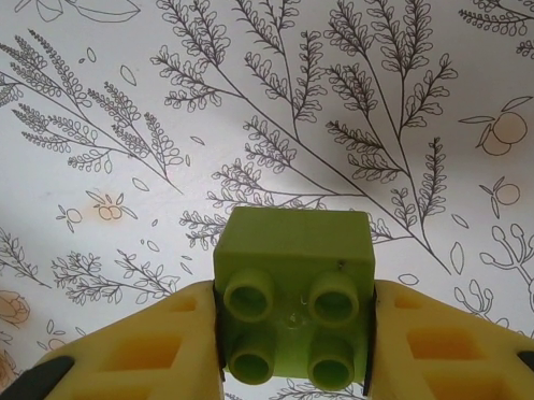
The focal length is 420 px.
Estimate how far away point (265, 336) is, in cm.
8.4
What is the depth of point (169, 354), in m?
0.071
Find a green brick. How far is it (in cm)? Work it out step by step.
Location: (293, 269)
Opposite edges: (289, 376), (296, 209)
Apparent size = √((296 - 289)² + (376 - 209)²) = 167 px
Physical size ≈ 3.5 cm
Distance = focal length × physical size / apparent size = 420 × 3.5 / 167 = 8.8 cm
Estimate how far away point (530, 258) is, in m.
0.129
